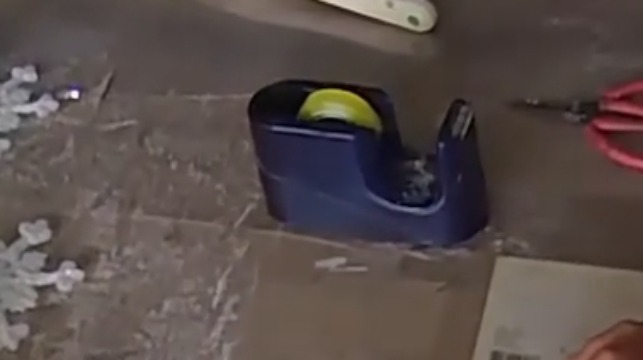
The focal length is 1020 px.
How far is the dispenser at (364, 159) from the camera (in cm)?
58.0
